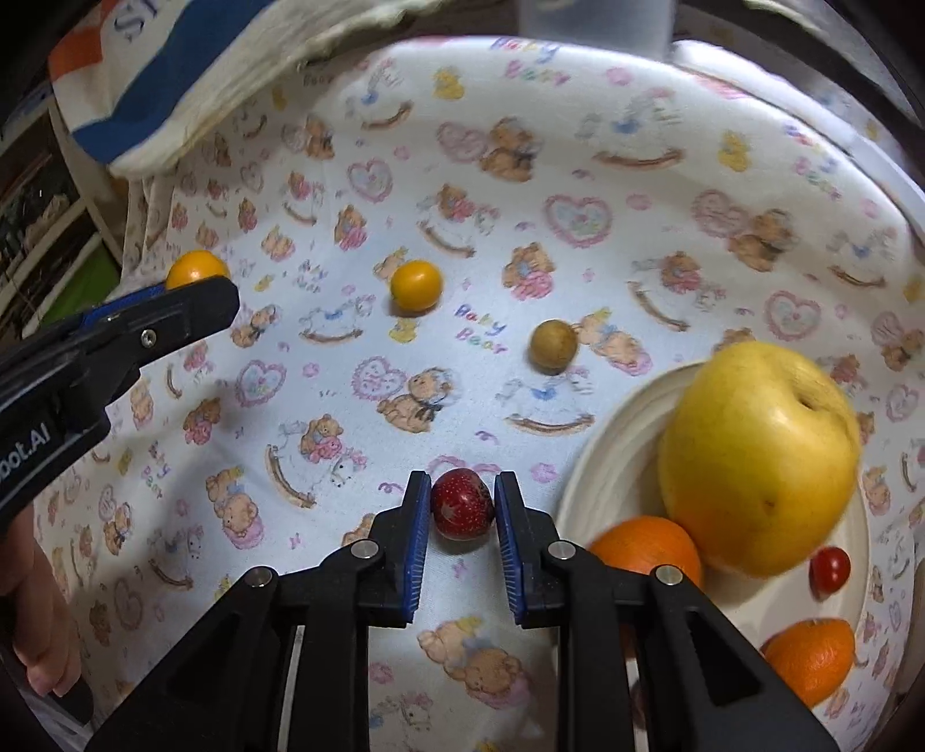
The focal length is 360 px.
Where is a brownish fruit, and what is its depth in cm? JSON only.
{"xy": [554, 346], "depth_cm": 16.2}
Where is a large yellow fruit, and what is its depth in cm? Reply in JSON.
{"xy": [758, 457], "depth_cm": 7.2}
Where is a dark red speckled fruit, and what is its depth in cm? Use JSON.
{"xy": [461, 505], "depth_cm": 11.4}
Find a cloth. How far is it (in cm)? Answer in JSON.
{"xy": [578, 174], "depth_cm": 14.0}
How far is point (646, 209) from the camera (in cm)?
13.8
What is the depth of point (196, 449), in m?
0.159
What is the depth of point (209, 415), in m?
0.171
